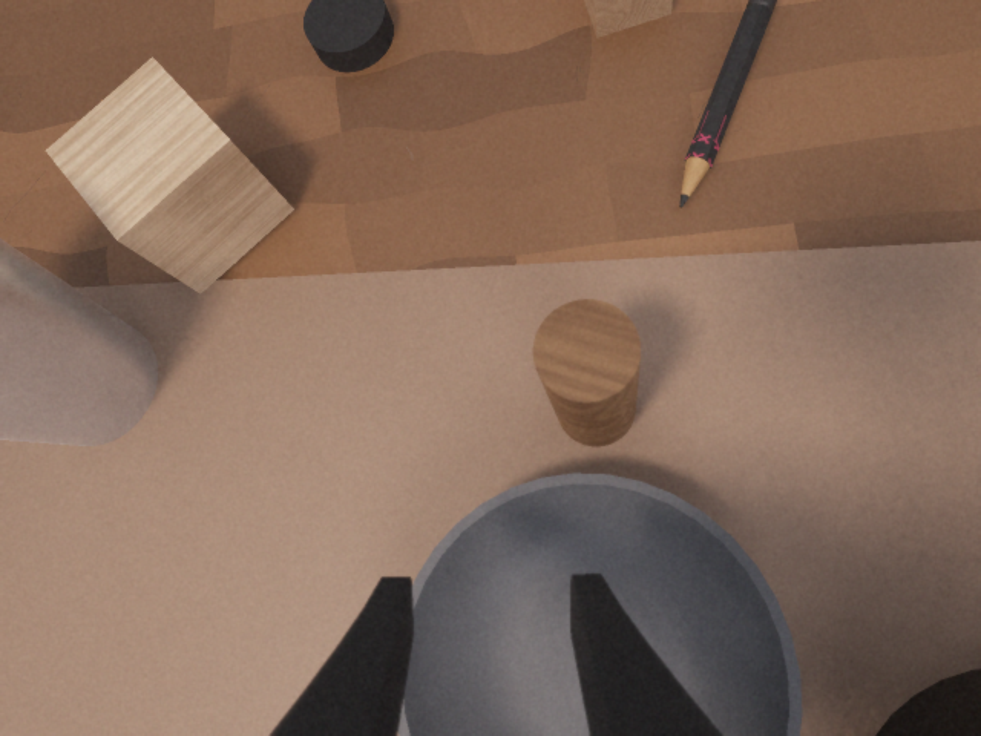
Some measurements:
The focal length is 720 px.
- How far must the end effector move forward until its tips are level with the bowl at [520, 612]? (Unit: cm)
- Around 6.5 cm
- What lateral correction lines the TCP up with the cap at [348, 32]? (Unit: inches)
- Left by 2.1 in
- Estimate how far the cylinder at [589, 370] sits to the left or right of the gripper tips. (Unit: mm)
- Right by 23 mm
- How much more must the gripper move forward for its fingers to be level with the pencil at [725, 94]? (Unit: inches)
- Around 5.0 in
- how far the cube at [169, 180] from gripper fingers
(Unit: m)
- Around 0.170 m
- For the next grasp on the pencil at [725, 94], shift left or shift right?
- Right
